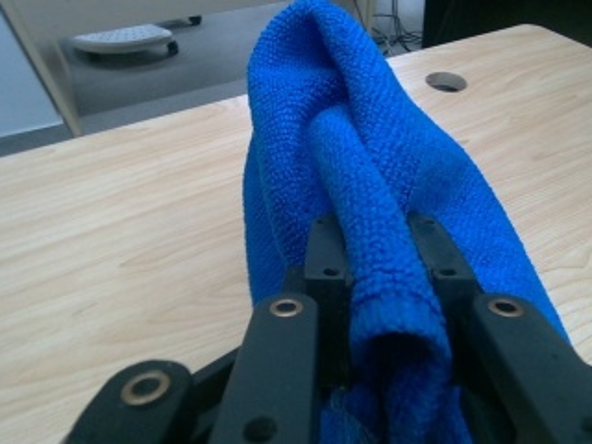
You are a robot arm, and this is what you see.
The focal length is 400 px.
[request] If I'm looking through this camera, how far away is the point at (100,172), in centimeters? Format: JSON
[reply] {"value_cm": 37.3}
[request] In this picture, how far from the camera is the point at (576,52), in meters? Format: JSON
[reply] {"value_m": 0.512}
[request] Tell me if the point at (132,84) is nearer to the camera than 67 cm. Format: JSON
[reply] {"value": false}
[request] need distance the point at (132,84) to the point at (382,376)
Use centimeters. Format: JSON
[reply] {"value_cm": 179.7}
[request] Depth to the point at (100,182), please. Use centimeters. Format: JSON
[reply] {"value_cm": 36.3}
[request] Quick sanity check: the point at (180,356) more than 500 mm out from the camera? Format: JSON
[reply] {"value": false}
